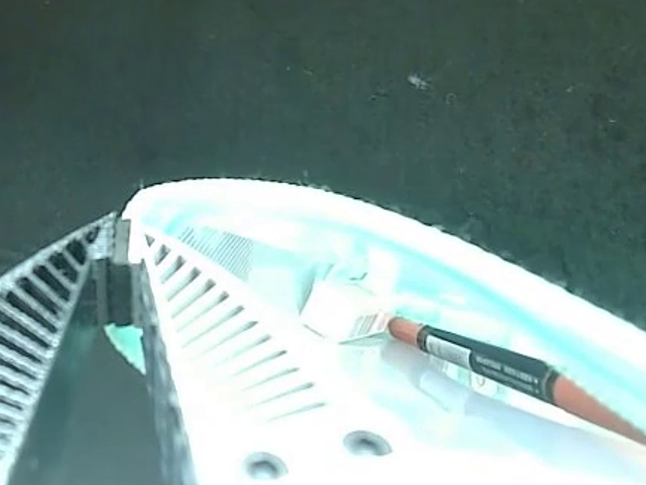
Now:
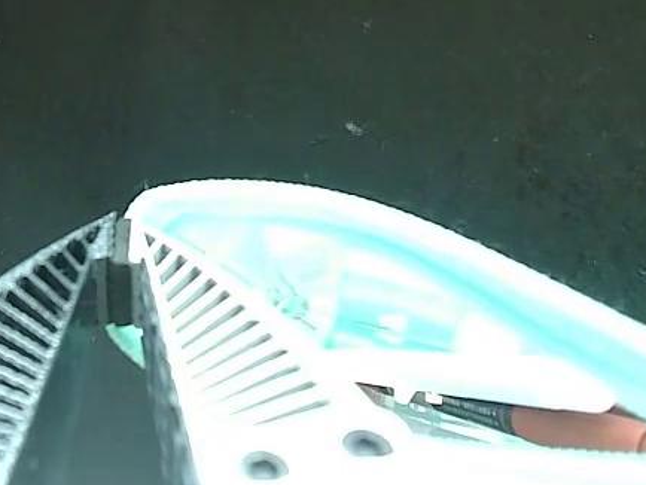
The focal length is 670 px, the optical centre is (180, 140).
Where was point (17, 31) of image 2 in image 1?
out of view
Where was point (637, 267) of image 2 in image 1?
out of view
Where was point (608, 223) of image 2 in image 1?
out of view
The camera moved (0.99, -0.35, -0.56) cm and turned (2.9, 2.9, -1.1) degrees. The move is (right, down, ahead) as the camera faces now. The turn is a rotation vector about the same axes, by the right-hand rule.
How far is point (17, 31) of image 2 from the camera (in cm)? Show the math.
Match in image 1: out of view, so can't triangulate
Estimated depth ≈ 34.1 cm
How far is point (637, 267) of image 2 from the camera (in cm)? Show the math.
Match in image 1: out of view, so can't triangulate
Estimated depth ≈ 28.4 cm
